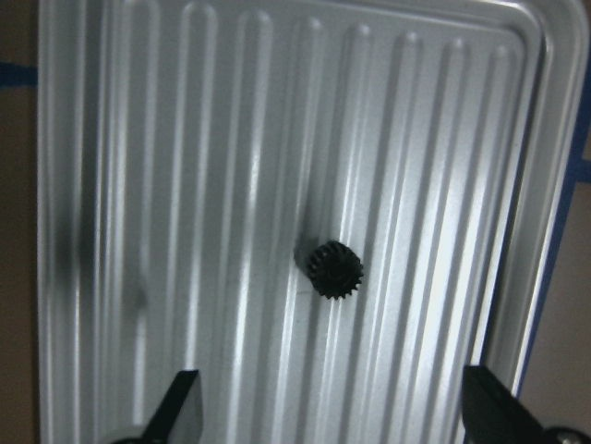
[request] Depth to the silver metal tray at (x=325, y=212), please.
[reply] 17.7 cm, roughly.
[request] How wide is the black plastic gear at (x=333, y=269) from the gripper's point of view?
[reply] 2.1 cm wide.
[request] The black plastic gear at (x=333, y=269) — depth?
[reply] About 17.0 cm.
